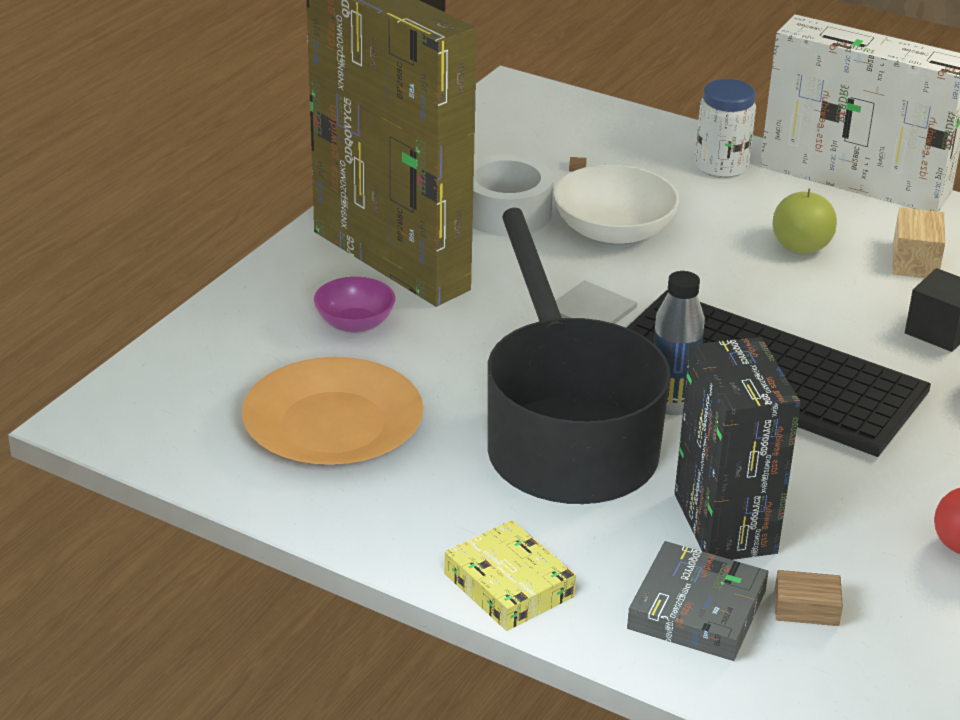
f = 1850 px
- Give me the depth of the block @ 808,598.
- 5.1ft.
- whats closer to the camera the spot at 728,99 or the box @ 698,600
- The box @ 698,600.
- depth check: the spot at 354,455 vs the spot at 13,592, which is farther
- The spot at 13,592.
- What's the depth to the spot at 390,277?
- 6.6ft.
